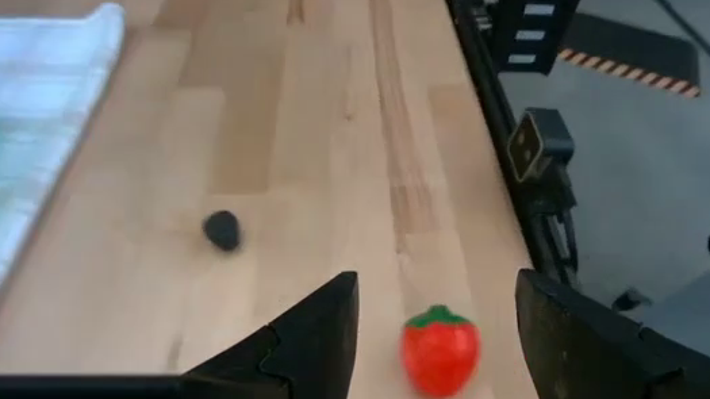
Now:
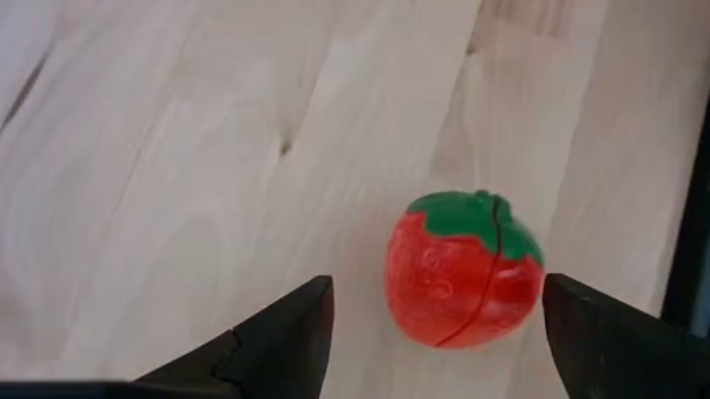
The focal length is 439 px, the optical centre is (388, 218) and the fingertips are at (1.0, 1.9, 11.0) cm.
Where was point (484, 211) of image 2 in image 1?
[438, 312]
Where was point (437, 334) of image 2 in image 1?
[442, 380]
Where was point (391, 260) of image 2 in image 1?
[405, 356]
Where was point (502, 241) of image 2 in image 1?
[450, 318]
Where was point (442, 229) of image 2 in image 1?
[423, 326]
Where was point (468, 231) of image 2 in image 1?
[434, 321]
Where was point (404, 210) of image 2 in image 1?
[398, 333]
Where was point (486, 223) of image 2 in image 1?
[441, 316]
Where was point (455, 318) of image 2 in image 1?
[446, 365]
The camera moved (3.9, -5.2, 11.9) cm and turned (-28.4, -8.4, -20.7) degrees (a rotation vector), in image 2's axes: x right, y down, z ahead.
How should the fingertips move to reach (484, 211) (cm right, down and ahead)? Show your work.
Match in image 1: (438, 312)
Lens distortion: small
Corrected for the turn = (438, 312) rotated by (28.4, 8.4, 20.7) degrees = (508, 118)
Parallax in y = 118 - 211 = -93 px
Pixels from centre = 118 - 218 = -100 px
Depth = (focal length * move down - pixels from centre * move ahead) / parallax = (439 * (-5.2) - (-100) * 11.9) / (-93) = (-2282.8 - (-1190)) / (-93) = -1092.8 / (-93) = 11.8 cm
Right of the camera = (x - centre x) * depth / focal length = (484 - 388) * 11.8 / 439 = 2.6 cm
Down from the camera = (y - centre y) * depth / focal length = (211 - 218) * 11.8 / 439 = -0.2 cm
From the fingertips = (right, down, depth) - fingertips = (2.6, -0.2, 11.8) - (1.0, 1.9, 11.0) = (1.6, -2.1, 0.8) cm
Is that point where the fingertips would close? maybe
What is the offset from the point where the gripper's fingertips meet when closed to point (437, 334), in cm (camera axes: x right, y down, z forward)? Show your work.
Match in image 1: (442, 380)
Lens distortion: small
Corrected for the turn = (442, 380) rotated by (28.4, 8.4, 20.7) degrees = (483, 180)
Parallax in y = 180 - 334 = -154 px
Pixels from centre = 180 - 218 = -38 px
Depth = (focal length * move down - pixels from centre * move ahead) / parallax = (439 * (-5.2) - (-38) * 11.9) / (-154) = (-2282.8 - (-452.2)) / (-154) = -1830.6 / (-154) = 11.9 cm
Right of the camera = (x - centre x) * depth / focal length = (437 - 388) * 11.9 / 439 = 1.3 cm
Down from the camera = (y - centre y) * depth / focal length = (334 - 218) * 11.9 / 439 = 3.1 cm
From the fingertips = (right, down, depth) - fingertips = (1.3, 3.1, 11.9) - (1.0, 1.9, 11.0) = (0.3, 1.2, 0.9) cm
Is that point where the fingertips would close? maybe
